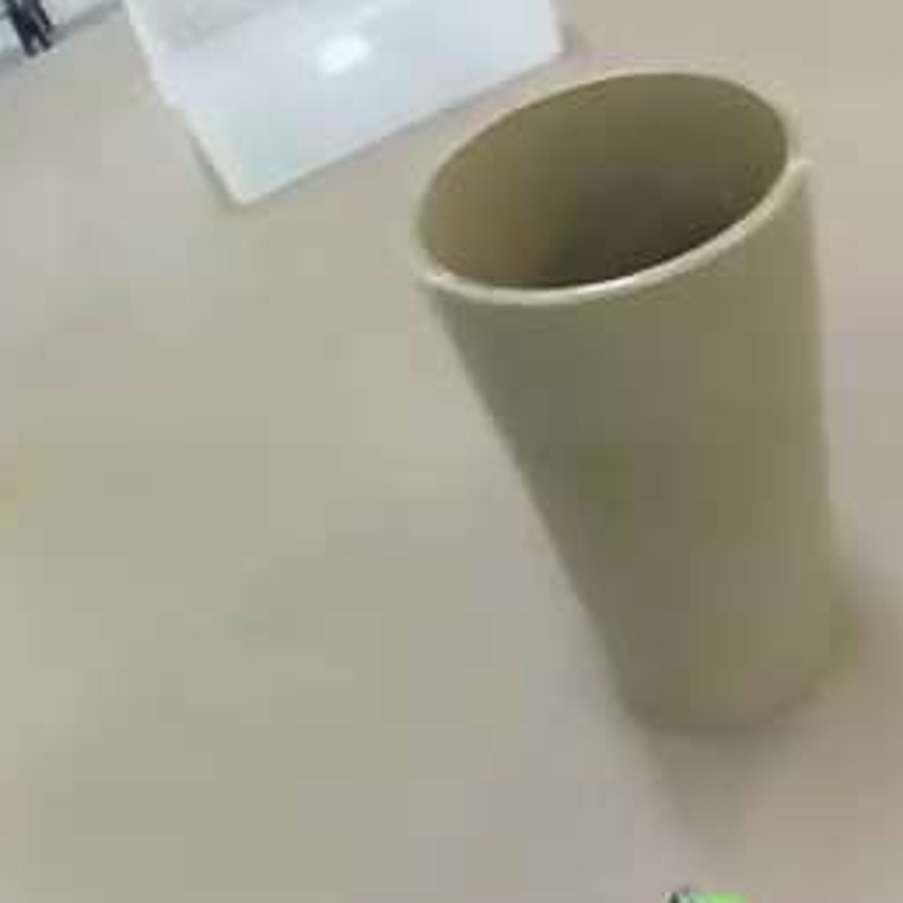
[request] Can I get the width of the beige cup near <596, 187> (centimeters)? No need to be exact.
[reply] 7 cm
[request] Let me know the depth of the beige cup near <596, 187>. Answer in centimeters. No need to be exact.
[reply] 29 cm
